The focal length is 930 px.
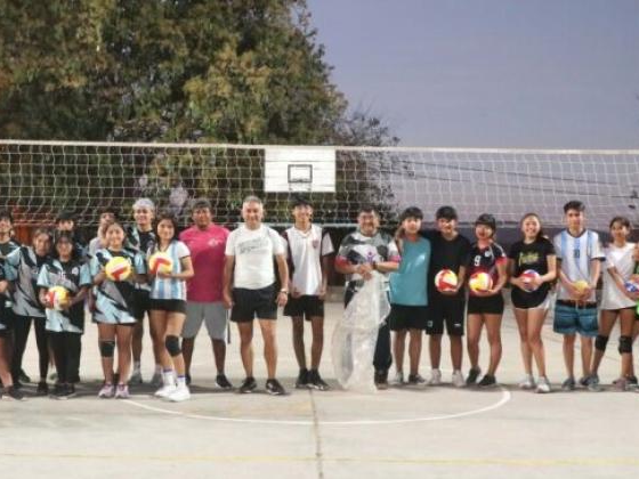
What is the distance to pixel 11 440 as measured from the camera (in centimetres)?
619

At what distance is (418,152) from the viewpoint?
12652 mm

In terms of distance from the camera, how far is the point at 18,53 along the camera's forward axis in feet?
74.4

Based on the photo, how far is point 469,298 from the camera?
29.4ft

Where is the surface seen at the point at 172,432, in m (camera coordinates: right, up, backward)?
(-1.04, -1.38, -6.59)

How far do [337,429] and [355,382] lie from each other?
1803 mm

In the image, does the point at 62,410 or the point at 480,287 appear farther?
the point at 480,287

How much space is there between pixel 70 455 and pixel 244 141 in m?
17.8

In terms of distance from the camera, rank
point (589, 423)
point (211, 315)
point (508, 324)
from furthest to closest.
point (508, 324), point (211, 315), point (589, 423)

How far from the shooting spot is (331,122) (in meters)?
27.5

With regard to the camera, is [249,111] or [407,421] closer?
[407,421]

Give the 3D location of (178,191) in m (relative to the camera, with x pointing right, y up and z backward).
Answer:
(-3.36, 1.16, -22.12)

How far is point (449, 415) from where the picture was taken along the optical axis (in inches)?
294

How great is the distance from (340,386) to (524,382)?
5.71 ft

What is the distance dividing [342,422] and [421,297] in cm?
217

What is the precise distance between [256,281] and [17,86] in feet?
54.1

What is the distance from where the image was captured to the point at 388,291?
29.3 ft

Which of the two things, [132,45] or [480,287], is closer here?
[480,287]

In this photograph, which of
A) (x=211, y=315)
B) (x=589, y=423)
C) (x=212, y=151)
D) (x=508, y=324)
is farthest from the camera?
(x=212, y=151)

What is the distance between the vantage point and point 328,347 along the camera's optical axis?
520 inches

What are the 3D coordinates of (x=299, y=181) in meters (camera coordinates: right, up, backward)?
(-0.42, 1.20, -19.40)

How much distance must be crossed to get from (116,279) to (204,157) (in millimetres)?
13726

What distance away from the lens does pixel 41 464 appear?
554 cm
